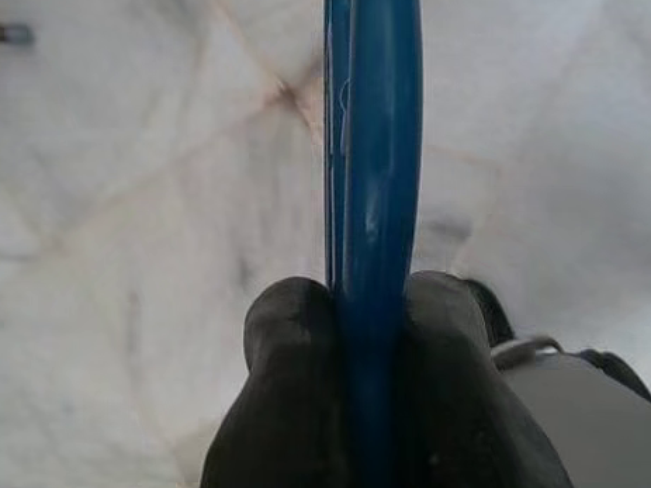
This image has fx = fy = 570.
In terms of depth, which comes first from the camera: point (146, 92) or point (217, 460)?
point (217, 460)
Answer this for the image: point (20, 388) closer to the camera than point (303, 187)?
No.
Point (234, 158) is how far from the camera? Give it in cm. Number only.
65.7
